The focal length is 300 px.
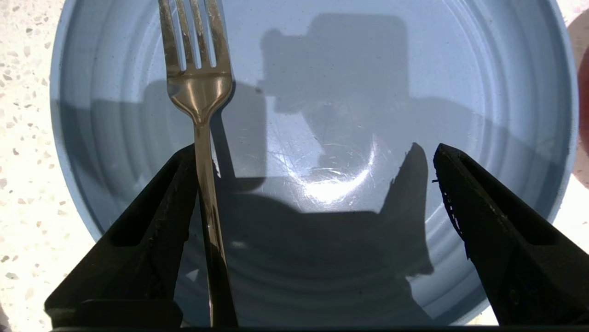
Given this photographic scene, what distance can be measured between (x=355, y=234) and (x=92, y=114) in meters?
0.118

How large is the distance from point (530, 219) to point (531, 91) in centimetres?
7.9

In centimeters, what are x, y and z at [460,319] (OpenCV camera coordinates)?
(6.3, 5.6, 11.2)

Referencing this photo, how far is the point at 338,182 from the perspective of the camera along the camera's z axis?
0.135 meters

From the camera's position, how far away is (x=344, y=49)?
137 mm

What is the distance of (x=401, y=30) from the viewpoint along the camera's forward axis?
14.0cm

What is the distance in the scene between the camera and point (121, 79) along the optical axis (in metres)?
0.124

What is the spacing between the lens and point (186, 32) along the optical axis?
12.6 cm

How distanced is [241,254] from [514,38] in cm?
15.2

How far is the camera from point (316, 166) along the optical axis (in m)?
0.135

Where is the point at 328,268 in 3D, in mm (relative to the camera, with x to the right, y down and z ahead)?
(16, 43, 132)

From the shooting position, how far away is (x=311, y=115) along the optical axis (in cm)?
13.6

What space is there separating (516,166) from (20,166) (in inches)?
8.46

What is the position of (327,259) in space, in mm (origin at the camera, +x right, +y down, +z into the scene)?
(15, 39, 133)

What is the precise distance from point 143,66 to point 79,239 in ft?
0.262

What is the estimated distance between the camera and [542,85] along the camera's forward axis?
0.125 meters

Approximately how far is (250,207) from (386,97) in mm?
79

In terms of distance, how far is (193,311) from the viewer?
0.111 m
